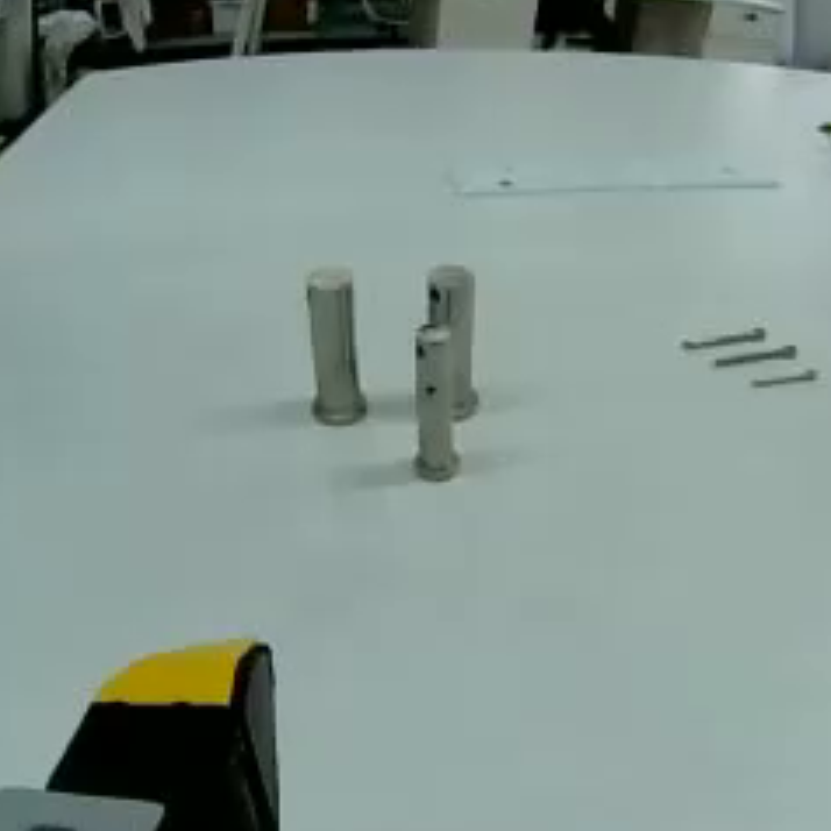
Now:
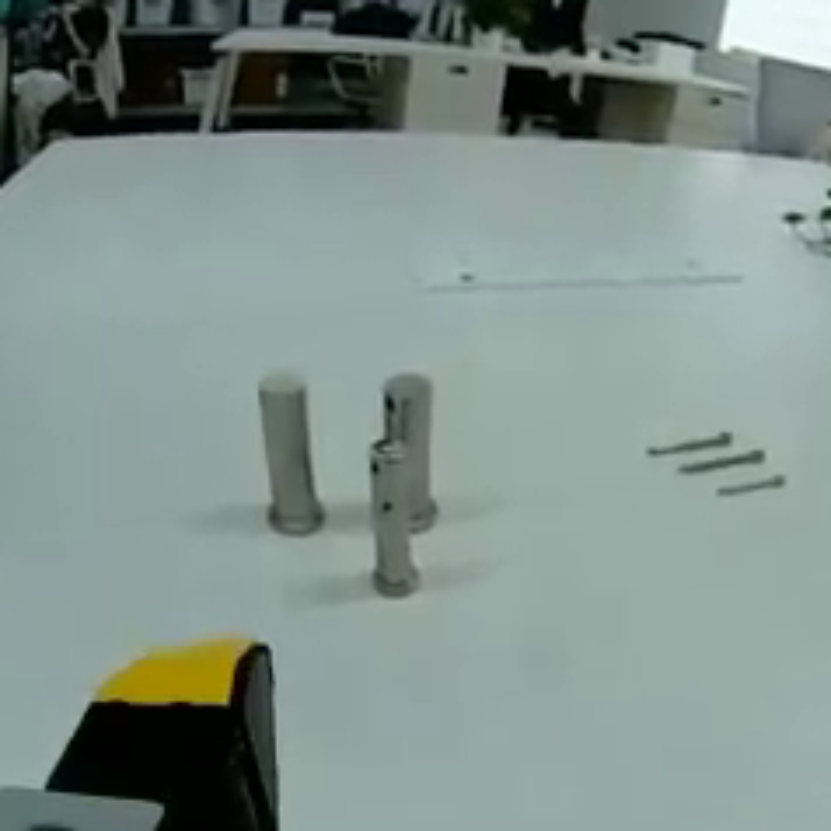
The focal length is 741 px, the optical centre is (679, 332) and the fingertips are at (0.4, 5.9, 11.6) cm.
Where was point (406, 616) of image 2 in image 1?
[446, 500]
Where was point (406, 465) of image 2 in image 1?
[450, 351]
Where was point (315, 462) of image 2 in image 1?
[360, 355]
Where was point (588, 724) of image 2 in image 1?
[615, 609]
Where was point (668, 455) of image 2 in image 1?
[703, 349]
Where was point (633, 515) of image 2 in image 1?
[669, 406]
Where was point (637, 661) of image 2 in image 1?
[665, 548]
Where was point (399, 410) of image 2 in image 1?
[444, 299]
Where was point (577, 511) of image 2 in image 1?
[612, 401]
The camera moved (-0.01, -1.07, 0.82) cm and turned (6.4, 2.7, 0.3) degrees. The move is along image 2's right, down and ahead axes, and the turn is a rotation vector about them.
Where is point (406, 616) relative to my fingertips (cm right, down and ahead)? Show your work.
In image 1: (446, 500)
Lens distortion: too large to triangulate
Depth ≈ 24.4 cm
Right of the camera ≈ -10.0 cm
Down from the camera ≈ 10.4 cm
Offset = (right, down, depth) − fingertips = (-10.0, 10.4, 24.4) − (0.4, 5.9, 11.6) = (-10.4, 4.5, 12.8) cm
Would the fingertips close on that exact spot? no
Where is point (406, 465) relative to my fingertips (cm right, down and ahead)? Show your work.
In image 1: (450, 351)
Lens distortion: too large to triangulate
Depth ≈ 24.5 cm
Right of the camera ≈ -9.6 cm
Down from the camera ≈ 4.7 cm
Offset = (right, down, depth) − fingertips = (-9.6, 4.7, 24.5) − (0.4, 5.9, 11.6) = (-10.0, -1.2, 12.9) cm
Would the fingertips close on that exact spot? no
